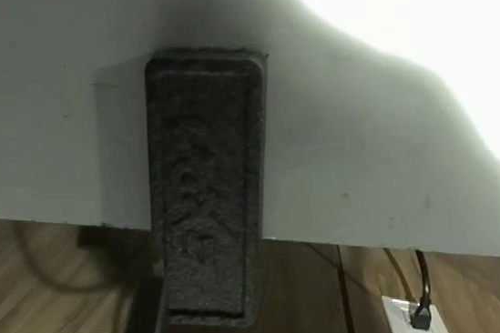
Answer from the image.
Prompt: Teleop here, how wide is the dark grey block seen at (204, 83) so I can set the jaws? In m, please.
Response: 0.049 m

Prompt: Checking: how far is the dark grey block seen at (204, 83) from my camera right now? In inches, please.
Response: 11.0 in

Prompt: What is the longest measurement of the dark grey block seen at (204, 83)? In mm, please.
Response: 127 mm

